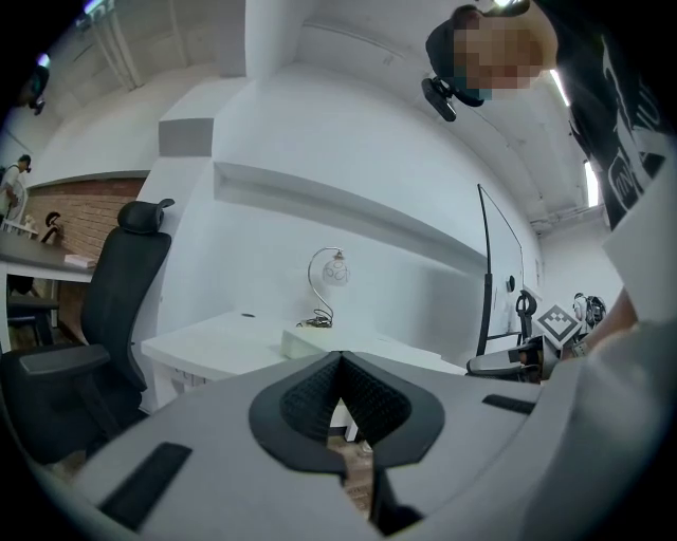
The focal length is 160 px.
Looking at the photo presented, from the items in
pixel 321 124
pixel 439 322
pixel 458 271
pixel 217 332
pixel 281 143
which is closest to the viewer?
pixel 217 332

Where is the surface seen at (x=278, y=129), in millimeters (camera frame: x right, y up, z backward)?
(-365, 853, -750)

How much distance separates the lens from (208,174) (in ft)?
2.092

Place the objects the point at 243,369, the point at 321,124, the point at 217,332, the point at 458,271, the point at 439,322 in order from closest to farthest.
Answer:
the point at 243,369 → the point at 217,332 → the point at 321,124 → the point at 439,322 → the point at 458,271

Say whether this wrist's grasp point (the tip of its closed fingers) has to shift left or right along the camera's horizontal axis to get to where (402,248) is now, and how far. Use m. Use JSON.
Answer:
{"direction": "right", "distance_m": 0.438}

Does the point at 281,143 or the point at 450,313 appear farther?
the point at 450,313

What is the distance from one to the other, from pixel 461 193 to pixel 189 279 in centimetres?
215.0

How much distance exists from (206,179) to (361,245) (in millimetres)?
963

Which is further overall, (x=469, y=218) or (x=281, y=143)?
(x=469, y=218)

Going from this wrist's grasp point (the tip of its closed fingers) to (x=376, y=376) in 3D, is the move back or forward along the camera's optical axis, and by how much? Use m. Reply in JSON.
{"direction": "back", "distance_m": 0.036}

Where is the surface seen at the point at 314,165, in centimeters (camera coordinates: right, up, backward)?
(-13.4, 57.7, -78.6)

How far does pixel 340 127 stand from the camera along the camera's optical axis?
0.880 metres

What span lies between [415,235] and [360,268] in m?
0.540

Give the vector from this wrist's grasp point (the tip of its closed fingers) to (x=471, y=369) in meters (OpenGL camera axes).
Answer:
(0.190, -0.097, -0.064)

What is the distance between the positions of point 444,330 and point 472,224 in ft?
3.171

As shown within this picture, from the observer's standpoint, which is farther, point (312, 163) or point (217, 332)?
point (312, 163)

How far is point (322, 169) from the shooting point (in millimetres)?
795

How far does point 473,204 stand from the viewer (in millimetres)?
1243

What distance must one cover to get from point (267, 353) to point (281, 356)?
3.9 centimetres

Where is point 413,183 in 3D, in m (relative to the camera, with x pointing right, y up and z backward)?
(0.523, 0.609, -0.987)

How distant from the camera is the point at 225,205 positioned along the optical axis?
77.6cm

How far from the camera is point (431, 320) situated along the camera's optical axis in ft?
3.523

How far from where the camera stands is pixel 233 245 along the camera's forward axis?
76.9cm

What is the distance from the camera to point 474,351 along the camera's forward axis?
3.984 ft

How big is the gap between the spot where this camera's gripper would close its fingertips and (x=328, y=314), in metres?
0.758

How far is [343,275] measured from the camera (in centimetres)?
73.0

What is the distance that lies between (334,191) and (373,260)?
476mm
